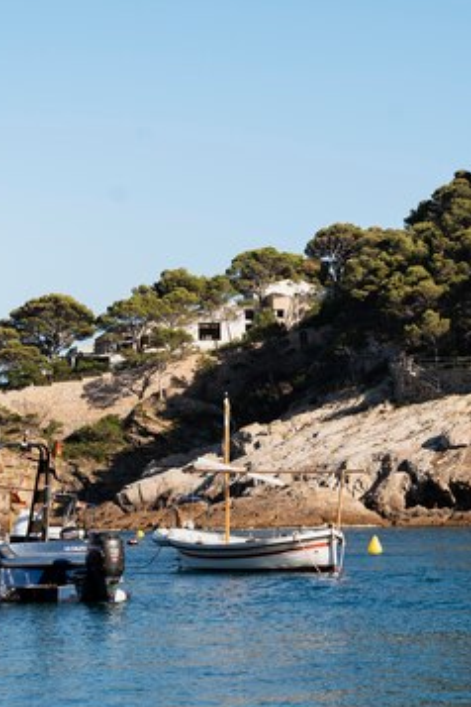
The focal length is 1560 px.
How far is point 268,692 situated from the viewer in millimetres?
28627

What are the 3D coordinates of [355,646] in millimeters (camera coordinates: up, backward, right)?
(-6813, -36331, 2780)

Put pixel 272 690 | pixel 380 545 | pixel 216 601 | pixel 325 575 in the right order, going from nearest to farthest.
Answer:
1. pixel 272 690
2. pixel 216 601
3. pixel 325 575
4. pixel 380 545

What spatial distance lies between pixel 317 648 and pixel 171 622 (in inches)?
344

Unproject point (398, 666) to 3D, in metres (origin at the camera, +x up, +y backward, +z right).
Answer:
(-6.47, -32.35, 3.37)

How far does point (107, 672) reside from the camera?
32.3 meters

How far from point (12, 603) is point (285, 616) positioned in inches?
405

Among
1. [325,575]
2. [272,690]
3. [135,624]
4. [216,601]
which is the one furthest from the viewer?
[325,575]

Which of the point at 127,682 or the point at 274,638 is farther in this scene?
the point at 274,638

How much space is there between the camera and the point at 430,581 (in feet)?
178

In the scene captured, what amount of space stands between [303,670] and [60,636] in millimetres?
10259

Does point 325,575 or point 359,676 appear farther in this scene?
point 325,575

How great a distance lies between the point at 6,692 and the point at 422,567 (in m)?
33.1

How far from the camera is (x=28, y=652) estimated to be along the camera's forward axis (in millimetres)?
36775

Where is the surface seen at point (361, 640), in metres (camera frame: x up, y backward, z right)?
(-6.90, -37.59, 3.02)

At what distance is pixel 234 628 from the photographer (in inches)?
1637

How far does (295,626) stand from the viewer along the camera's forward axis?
1642 inches

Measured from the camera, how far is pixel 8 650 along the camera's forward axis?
3726 cm

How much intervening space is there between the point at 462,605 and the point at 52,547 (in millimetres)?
13090

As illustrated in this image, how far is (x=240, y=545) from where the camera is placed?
209 ft

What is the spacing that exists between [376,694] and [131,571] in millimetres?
42791

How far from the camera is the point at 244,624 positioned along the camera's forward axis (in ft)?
140

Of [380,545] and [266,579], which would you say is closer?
[266,579]
